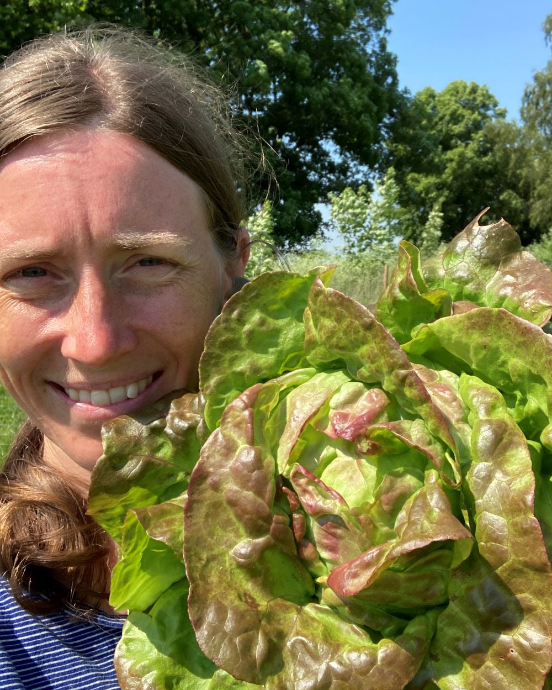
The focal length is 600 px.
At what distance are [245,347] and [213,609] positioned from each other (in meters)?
0.50

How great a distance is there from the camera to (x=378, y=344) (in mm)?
1032

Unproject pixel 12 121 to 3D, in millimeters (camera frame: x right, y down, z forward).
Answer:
(-671, -569, 1541)

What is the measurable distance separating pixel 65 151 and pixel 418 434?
106 cm

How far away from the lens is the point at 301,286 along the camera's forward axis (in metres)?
1.26

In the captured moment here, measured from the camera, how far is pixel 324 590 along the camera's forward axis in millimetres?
1090

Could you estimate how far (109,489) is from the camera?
1.27 meters

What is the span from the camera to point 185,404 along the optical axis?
1.33m

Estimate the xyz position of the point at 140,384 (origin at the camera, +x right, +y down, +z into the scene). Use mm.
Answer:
(-349, 101, 1559)

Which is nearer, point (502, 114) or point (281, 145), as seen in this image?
point (281, 145)

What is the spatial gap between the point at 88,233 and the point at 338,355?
676mm

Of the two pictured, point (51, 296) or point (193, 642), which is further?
point (51, 296)

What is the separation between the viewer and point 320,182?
23.8 metres

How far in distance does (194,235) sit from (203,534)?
32.0 inches

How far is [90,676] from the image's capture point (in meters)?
1.54

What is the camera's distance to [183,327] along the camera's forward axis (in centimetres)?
154

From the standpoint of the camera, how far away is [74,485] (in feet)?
6.00

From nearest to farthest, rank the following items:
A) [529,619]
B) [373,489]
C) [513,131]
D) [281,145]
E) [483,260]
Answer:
[529,619] < [373,489] < [483,260] < [281,145] < [513,131]

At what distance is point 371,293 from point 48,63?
924cm

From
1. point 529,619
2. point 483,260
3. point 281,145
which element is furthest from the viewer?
point 281,145

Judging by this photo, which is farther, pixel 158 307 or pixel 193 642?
pixel 158 307

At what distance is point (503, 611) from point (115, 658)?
79 centimetres

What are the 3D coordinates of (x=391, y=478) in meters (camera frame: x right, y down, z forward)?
(0.20, 0.23, 1.05)
